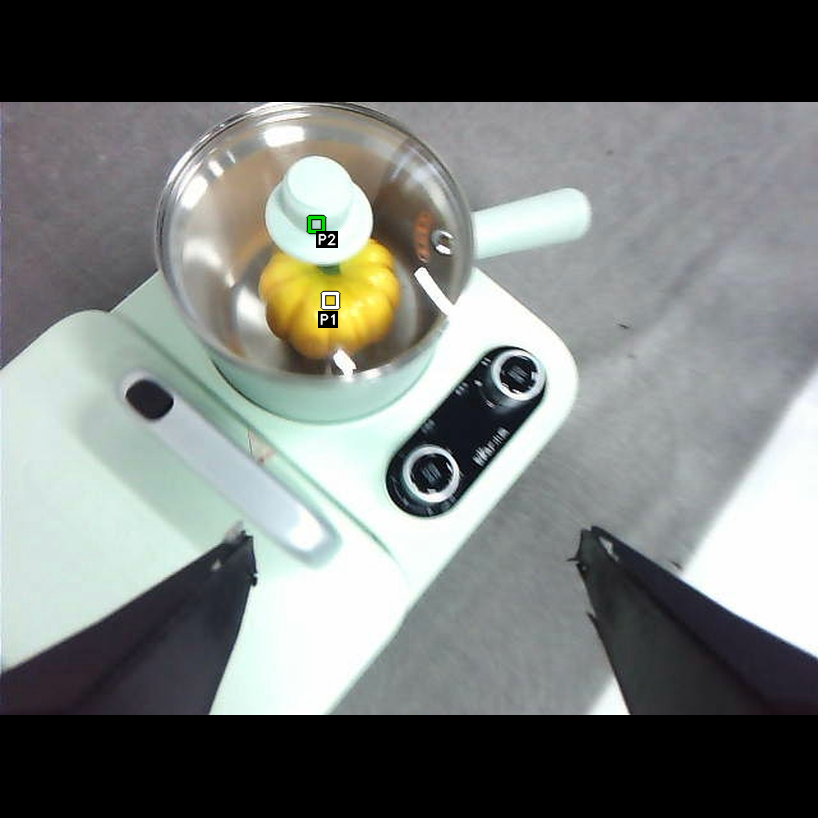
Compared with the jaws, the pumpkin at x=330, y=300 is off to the left.
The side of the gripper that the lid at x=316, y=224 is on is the left.
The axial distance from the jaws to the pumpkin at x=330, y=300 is 216 millimeters.
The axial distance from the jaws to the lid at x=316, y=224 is 167 millimeters.
